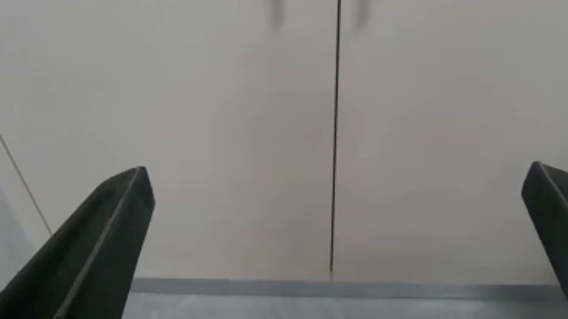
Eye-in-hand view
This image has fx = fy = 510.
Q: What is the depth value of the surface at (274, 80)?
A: 53.8cm, roughly.
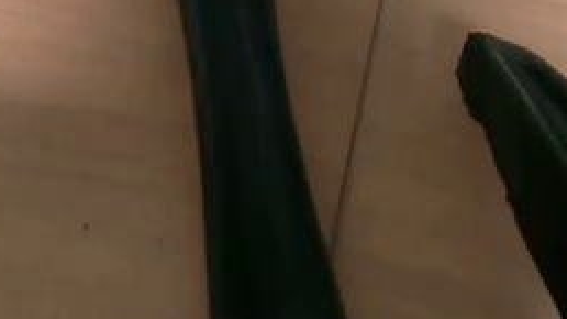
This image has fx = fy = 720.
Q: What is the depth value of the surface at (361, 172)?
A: 15.0cm, roughly.
